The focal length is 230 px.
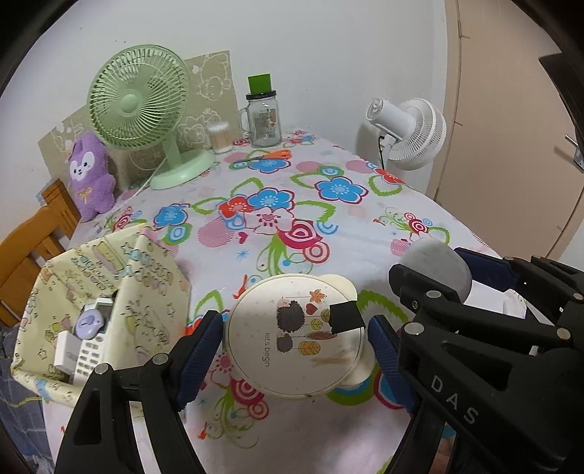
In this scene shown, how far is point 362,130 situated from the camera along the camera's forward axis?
0.76 metres

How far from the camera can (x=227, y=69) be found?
42.5 cm

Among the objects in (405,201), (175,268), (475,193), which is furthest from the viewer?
(475,193)

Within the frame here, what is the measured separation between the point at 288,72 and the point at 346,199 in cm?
49.8

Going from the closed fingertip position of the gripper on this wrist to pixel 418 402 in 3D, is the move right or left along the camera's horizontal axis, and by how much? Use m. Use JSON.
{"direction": "right", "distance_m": 0.042}

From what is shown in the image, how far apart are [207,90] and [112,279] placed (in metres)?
0.53

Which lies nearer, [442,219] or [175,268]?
[175,268]

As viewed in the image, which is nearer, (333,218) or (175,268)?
(175,268)

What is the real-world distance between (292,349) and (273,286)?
1.56 inches

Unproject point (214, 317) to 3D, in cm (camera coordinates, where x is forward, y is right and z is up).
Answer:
(10.5, -4.0, -3.2)

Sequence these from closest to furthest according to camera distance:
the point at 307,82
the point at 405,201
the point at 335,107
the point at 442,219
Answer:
the point at 442,219
the point at 405,201
the point at 307,82
the point at 335,107

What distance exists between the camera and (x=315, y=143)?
49.3cm

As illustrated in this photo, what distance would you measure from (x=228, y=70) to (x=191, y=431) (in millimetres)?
712

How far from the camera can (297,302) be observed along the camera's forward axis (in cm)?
12.3

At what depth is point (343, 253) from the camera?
251mm

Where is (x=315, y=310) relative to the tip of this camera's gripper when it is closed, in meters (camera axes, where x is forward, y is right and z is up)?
(-0.011, 0.012, 0.004)

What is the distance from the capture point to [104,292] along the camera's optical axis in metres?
0.19

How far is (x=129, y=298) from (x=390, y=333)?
154 millimetres

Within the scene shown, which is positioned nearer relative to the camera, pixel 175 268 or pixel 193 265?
pixel 175 268

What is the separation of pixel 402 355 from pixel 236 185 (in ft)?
1.25

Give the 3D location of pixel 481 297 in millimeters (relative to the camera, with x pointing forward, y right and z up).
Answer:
(186, 214, -49)

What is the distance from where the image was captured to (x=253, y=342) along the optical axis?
0.11 m

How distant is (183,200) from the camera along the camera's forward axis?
0.37 meters

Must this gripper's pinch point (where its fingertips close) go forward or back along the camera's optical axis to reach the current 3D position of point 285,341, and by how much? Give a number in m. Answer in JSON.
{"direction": "back", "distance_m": 0.024}

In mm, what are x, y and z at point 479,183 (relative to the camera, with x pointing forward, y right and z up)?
(822, 957, 371)

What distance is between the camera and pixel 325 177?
373 mm

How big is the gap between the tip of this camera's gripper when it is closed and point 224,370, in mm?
98
